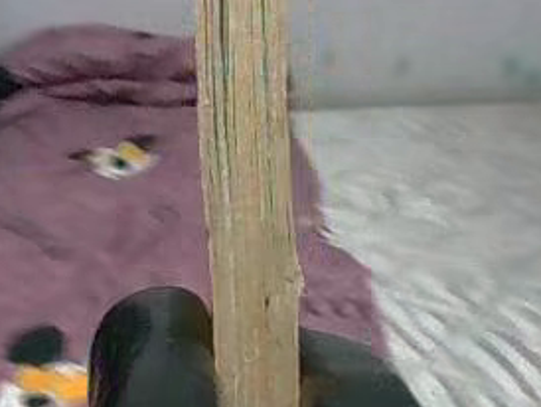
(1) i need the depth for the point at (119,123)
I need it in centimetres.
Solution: 113.4cm.
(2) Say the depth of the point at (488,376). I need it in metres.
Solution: 0.671m.
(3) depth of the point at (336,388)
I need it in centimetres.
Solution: 7.1cm.
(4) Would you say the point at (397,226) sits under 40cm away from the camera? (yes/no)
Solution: No.
